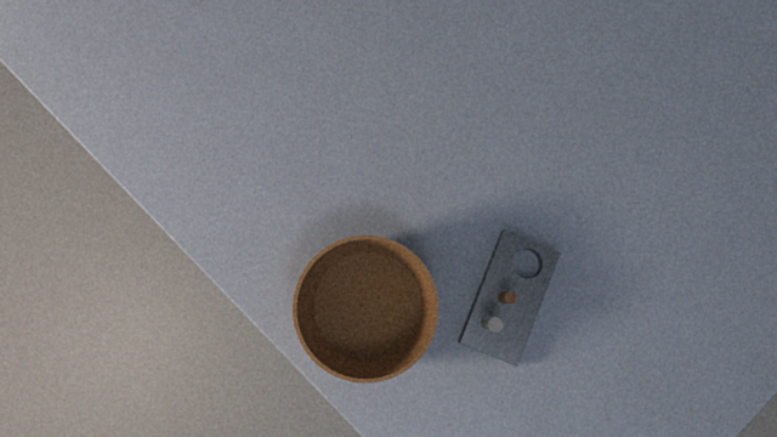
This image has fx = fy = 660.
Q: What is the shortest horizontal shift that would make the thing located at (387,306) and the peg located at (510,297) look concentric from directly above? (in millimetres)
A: Roughly 133 mm.
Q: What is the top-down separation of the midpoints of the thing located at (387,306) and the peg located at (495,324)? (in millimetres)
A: Roughly 118 mm.
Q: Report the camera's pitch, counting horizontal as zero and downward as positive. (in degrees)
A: Roughly 84°.
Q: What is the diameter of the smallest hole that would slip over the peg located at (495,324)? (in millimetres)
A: Roughly 14 mm.
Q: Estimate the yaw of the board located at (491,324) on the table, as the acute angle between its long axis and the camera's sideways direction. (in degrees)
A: Roughly 68°.
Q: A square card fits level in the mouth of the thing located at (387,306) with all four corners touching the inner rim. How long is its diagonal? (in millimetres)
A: Roughly 122 mm.
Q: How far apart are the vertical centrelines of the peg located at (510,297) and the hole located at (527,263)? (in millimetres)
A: Roughly 41 mm.
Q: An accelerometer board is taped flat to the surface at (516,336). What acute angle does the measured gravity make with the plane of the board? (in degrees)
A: Roughly 90°.
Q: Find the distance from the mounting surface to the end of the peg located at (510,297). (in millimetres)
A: Roughly 39 mm.
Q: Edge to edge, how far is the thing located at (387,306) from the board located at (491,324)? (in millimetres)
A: Roughly 37 mm.
